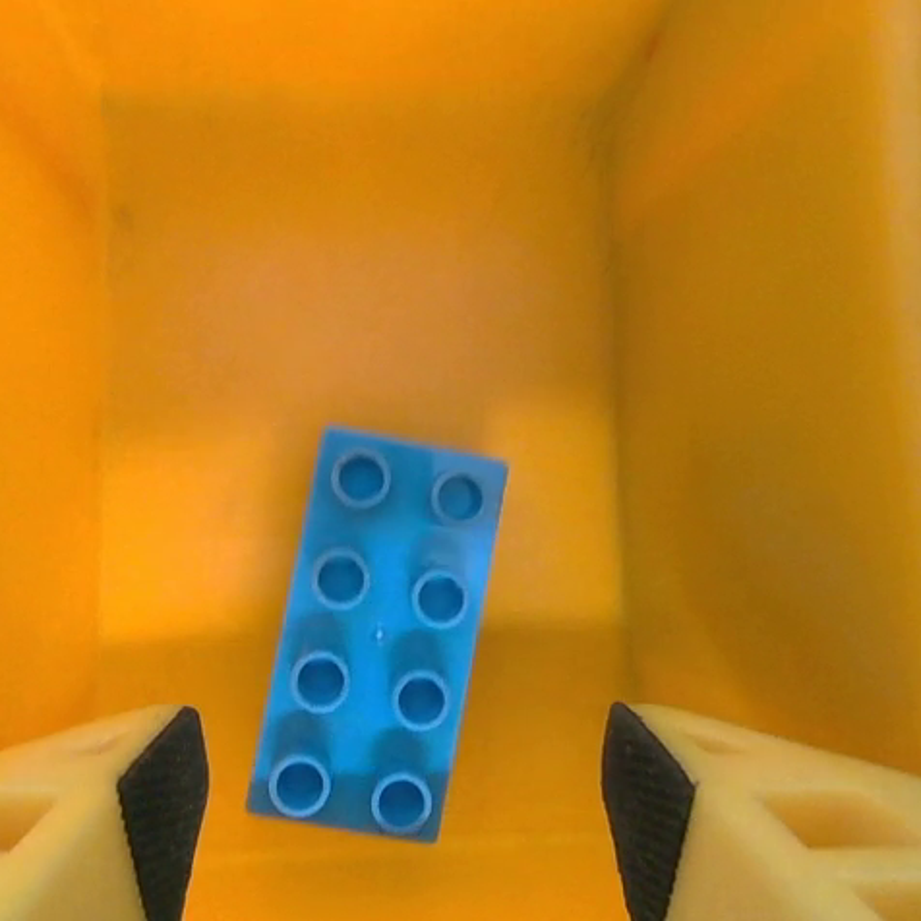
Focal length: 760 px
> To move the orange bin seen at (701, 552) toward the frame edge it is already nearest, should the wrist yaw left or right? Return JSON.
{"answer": "left"}
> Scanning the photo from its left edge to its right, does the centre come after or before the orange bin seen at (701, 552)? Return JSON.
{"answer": "before"}
